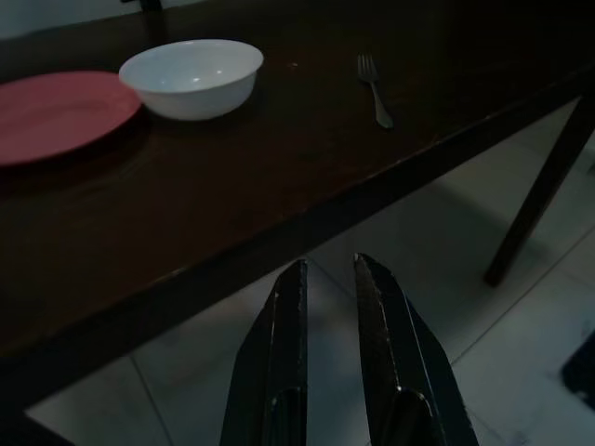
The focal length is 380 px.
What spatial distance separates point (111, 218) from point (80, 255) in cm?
3.8

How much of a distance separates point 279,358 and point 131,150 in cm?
33.8

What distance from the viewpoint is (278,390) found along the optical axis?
64 millimetres

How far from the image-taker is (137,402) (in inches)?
33.15

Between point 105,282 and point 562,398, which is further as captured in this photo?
point 562,398

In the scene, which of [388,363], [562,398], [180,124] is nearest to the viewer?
[388,363]

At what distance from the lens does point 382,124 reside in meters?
0.370

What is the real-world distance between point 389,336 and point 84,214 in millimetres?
291

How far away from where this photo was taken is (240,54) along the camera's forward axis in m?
0.446

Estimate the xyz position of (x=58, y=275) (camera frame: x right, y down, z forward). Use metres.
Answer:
(-0.163, 0.037, 0.253)

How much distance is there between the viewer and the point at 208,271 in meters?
0.270

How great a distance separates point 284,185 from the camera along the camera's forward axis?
0.311 metres

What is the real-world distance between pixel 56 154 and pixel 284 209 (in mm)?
226

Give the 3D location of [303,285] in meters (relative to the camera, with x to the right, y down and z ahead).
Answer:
(0.001, 0.016, 0.092)

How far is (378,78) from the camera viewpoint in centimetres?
44.8

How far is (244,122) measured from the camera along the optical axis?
0.385 m

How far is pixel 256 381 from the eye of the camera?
68mm

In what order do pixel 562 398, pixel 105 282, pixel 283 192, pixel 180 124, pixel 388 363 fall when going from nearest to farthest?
pixel 388 363, pixel 105 282, pixel 283 192, pixel 180 124, pixel 562 398

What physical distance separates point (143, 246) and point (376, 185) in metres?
0.196

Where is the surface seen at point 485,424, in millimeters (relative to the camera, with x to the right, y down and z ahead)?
(400, 437, 801)

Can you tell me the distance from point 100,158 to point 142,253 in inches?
5.43

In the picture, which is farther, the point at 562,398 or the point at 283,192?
the point at 562,398

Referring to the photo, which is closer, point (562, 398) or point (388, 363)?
point (388, 363)
